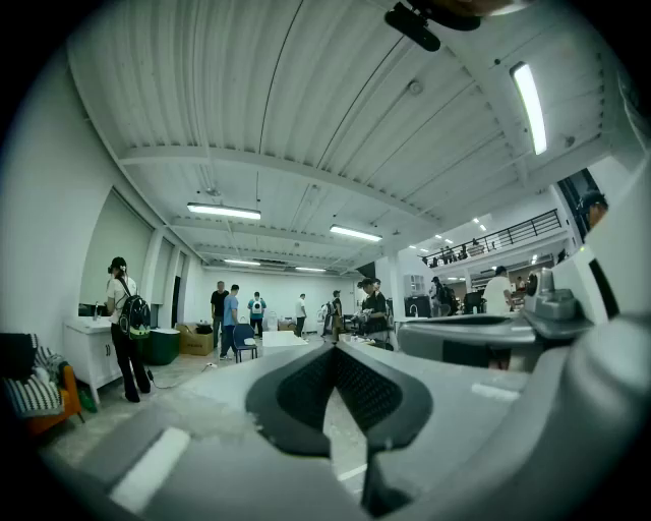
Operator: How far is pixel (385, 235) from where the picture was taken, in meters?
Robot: ~3.584 meters.
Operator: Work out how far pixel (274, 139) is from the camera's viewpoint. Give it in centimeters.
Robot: ~129.5 centimeters.
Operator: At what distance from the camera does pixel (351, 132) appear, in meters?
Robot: ~1.249 meters.
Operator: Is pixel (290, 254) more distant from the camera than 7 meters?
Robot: No.
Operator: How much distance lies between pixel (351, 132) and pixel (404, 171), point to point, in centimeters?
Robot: ~87.5 centimeters.
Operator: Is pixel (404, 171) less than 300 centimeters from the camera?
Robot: Yes.
